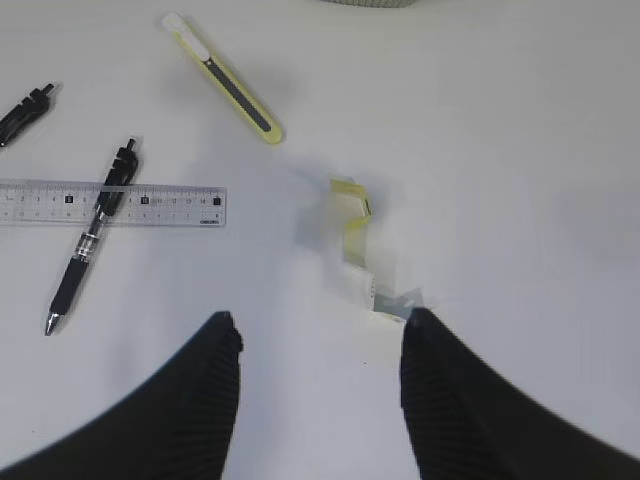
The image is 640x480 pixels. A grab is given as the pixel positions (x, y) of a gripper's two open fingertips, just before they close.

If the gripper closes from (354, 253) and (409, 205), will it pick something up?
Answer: No

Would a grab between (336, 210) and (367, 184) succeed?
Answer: Yes

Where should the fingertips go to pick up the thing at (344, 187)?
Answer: [[336, 211], [371, 186]]

